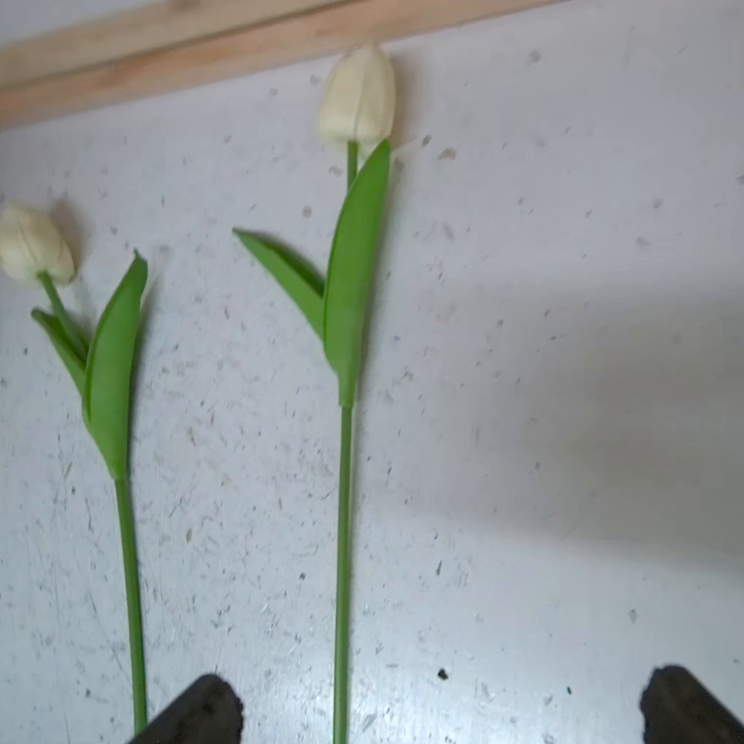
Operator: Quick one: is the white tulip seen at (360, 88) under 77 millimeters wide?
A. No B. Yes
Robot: B. Yes
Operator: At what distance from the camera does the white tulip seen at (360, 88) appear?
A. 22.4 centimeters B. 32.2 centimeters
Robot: A. 22.4 centimeters
